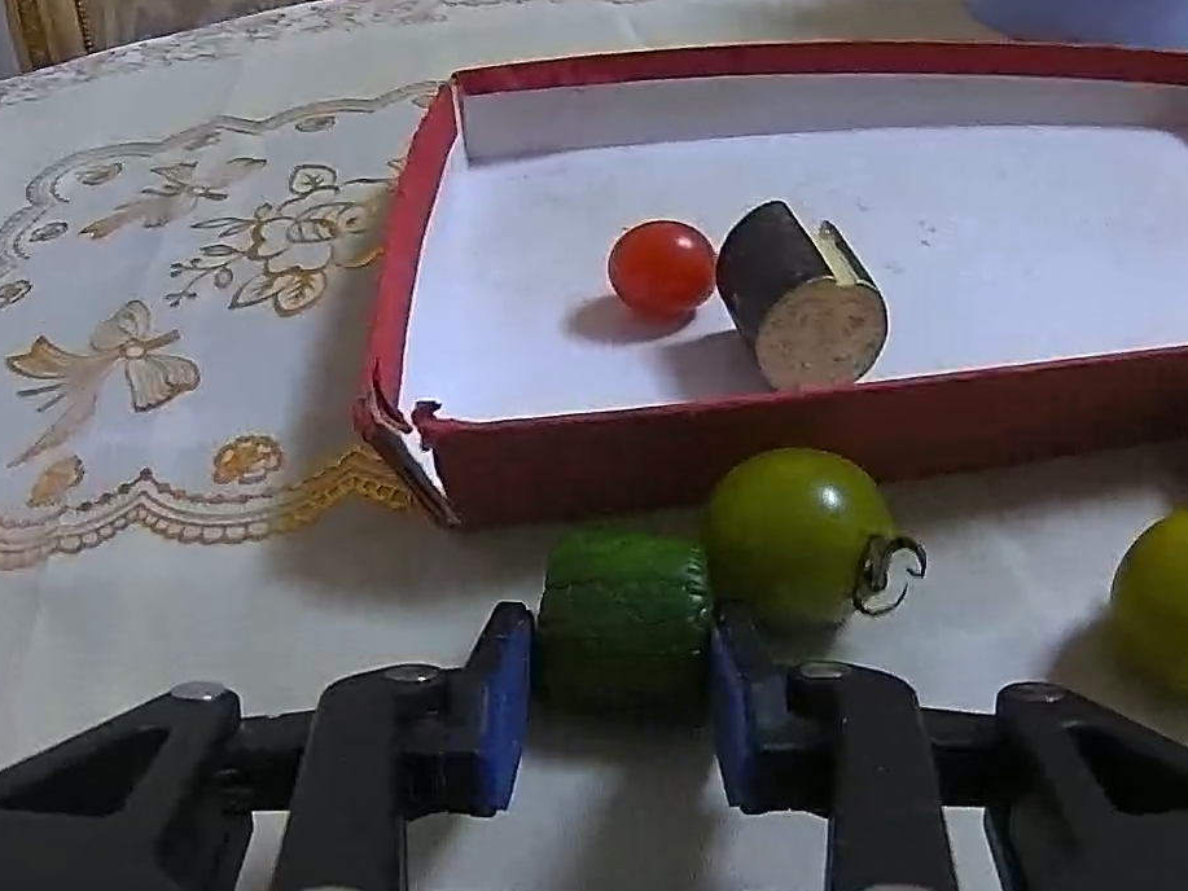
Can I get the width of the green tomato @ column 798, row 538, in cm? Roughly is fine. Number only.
3
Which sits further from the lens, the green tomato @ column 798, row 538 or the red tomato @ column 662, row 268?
red tomato
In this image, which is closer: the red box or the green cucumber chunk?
green cucumber chunk
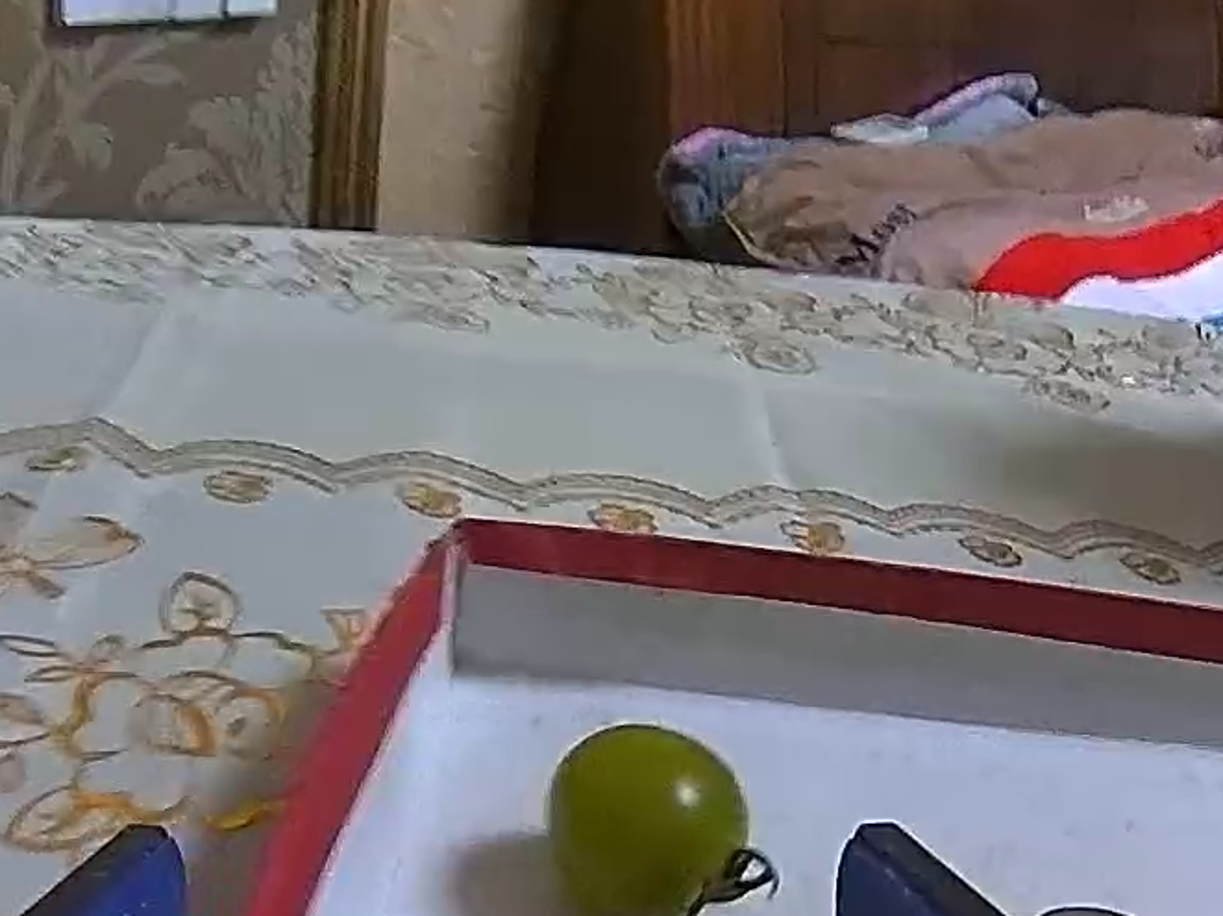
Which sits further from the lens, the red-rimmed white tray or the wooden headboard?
wooden headboard
